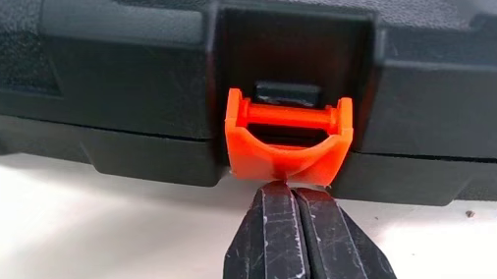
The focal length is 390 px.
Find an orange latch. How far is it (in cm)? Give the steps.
Location: (255, 159)
Edge pixels: (225, 132), (351, 142)
Size in pixels = √((351 − 225)² + (142 − 132)²) = 126 px
Physical size ≈ 2.5 cm
Depth = focal length × physical size / size in pixels = 390 × 2.5 / 126 = 7.7 cm
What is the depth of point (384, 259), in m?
0.066
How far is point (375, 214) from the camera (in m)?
0.111
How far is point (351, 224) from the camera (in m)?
0.073
